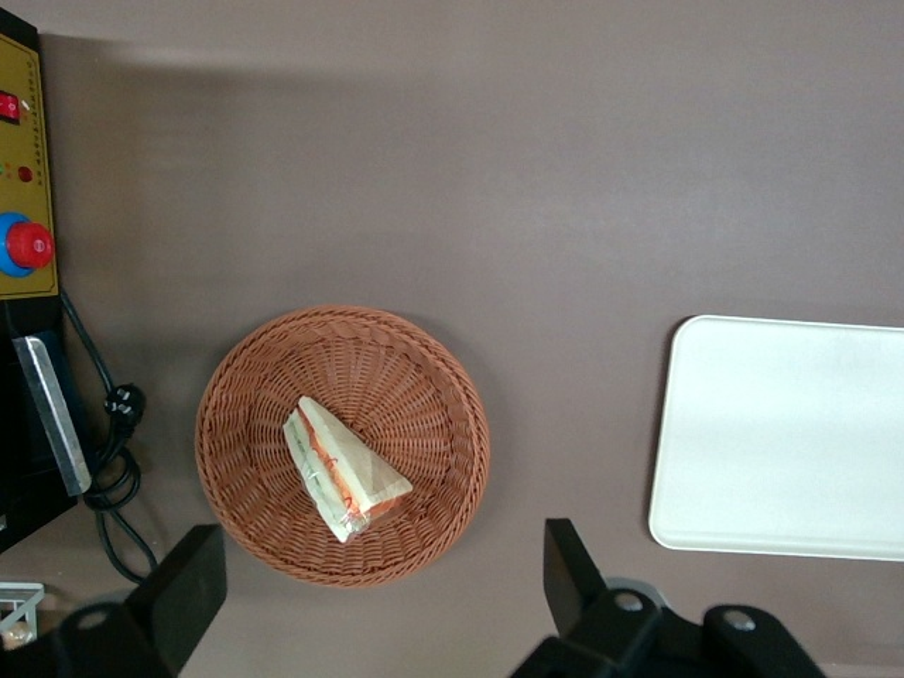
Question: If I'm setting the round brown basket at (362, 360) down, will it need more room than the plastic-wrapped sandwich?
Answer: Yes.

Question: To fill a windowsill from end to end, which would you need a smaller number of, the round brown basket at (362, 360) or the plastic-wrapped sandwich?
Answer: The round brown basket.

